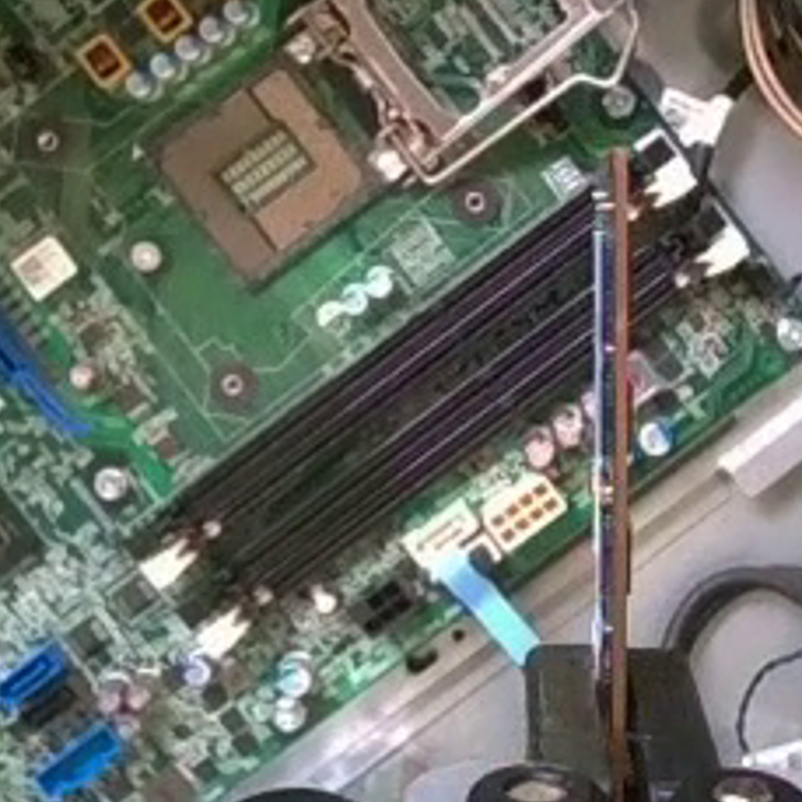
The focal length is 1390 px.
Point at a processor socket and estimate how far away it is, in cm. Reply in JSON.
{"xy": [267, 162], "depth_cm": 34.1}
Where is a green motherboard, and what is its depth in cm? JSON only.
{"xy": [61, 285], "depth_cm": 34.2}
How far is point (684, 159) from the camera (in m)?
0.338
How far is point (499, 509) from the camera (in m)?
0.337
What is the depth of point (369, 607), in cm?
33.6
